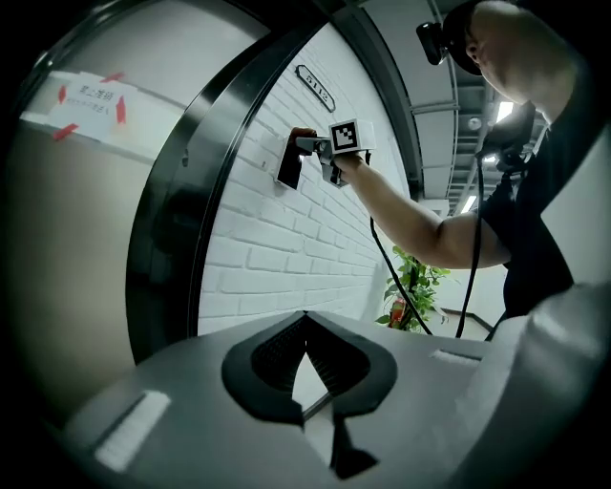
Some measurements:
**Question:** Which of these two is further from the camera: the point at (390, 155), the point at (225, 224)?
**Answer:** The point at (390, 155).

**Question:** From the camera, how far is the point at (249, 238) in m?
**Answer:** 0.345 m.

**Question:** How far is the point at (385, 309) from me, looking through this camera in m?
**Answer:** 1.870 m.

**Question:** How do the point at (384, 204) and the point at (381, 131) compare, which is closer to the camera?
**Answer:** The point at (384, 204).

